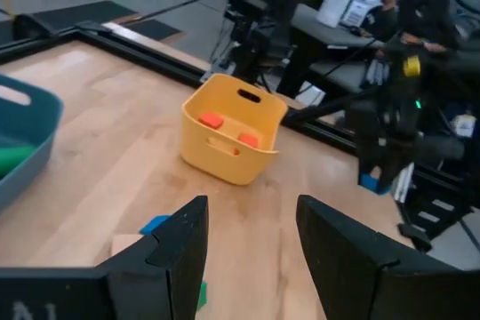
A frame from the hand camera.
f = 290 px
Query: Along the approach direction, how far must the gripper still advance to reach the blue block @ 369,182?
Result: 309 mm
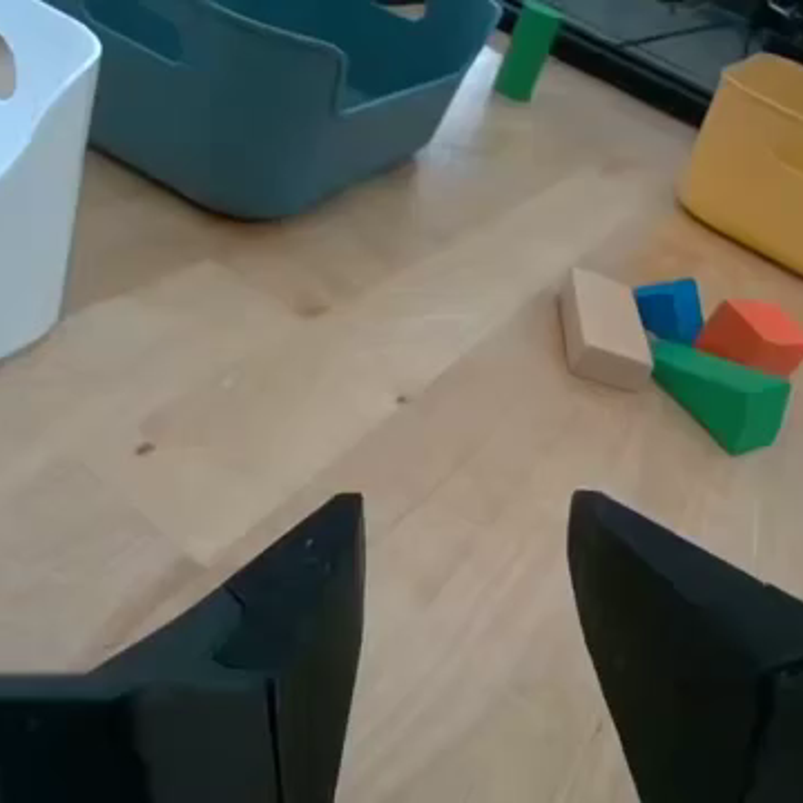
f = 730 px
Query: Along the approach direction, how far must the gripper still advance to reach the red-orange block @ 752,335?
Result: 187 mm
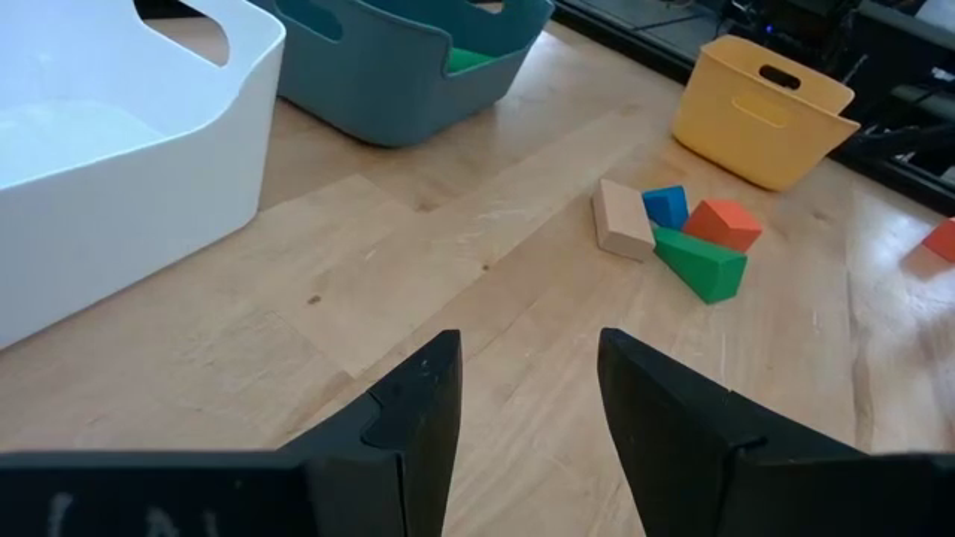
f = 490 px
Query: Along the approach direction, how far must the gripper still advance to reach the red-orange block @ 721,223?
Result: 188 mm
